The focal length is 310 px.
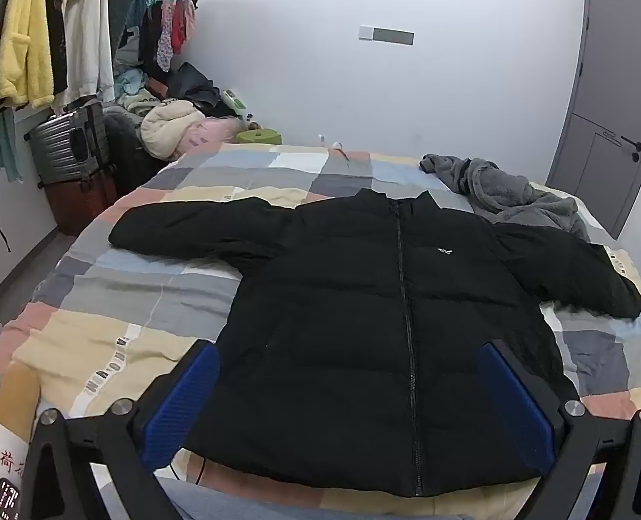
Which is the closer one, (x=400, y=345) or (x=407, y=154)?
(x=400, y=345)

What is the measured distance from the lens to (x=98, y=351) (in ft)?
1.347

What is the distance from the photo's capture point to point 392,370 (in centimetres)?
36.9

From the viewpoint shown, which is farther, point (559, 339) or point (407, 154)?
point (407, 154)

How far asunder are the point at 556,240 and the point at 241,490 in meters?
0.710

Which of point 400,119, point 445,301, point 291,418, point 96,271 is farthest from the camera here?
point 400,119

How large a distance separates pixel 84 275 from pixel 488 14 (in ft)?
7.480

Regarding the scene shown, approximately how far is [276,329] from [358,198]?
1.353 ft

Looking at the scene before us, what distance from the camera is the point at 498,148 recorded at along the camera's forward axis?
1756mm

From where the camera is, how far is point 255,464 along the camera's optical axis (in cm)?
26.3

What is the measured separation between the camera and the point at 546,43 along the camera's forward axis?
3.942 ft

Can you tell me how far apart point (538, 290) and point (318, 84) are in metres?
1.776

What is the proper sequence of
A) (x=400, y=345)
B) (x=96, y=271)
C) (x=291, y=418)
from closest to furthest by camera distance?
1. (x=291, y=418)
2. (x=400, y=345)
3. (x=96, y=271)

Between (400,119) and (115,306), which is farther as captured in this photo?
(400,119)

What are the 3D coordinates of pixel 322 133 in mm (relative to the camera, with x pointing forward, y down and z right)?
(1939, -845, 2)

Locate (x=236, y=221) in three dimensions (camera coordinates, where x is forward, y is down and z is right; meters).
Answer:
(0.592, -0.076, -0.168)

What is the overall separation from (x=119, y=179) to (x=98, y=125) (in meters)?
0.379

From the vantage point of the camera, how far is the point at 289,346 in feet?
1.357

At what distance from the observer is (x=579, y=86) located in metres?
1.244

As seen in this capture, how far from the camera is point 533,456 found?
55mm

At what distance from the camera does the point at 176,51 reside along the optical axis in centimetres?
133.5

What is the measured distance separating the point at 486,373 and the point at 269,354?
34.7 cm

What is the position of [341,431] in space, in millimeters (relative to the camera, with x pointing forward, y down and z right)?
(298, 187, 19)
